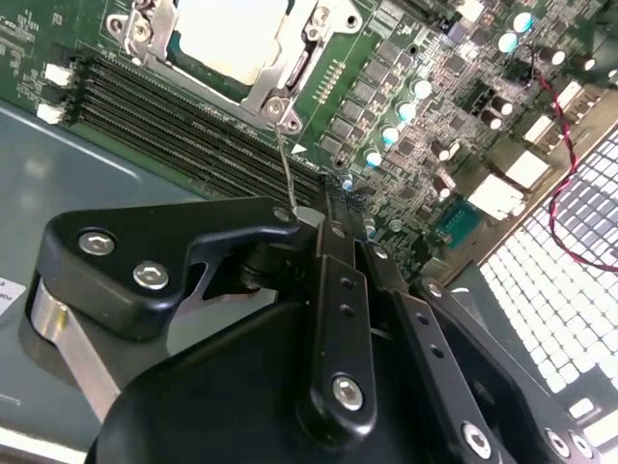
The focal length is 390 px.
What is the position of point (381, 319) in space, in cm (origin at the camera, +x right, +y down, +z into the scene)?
(1.9, 2.3, 9.8)

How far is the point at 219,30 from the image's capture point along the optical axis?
17.0 cm

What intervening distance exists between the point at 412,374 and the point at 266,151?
0.504 feet

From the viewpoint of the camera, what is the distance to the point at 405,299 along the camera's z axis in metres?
0.097

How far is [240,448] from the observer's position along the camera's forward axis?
0.054 m

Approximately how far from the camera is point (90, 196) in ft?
0.583

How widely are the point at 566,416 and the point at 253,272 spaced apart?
0.083 meters

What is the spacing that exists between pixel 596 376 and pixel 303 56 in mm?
170

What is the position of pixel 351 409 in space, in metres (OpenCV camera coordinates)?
(0.007, 0.028, 0.060)

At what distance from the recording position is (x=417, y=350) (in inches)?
3.16

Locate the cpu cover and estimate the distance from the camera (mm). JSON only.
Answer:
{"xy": [293, 59], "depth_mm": 177}

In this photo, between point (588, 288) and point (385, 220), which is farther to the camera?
point (385, 220)

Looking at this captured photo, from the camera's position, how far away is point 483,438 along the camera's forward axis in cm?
6.5

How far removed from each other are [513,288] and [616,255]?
0.144ft

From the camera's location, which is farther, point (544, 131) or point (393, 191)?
point (393, 191)

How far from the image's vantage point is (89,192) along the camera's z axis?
179 millimetres

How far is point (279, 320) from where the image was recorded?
3.19 inches
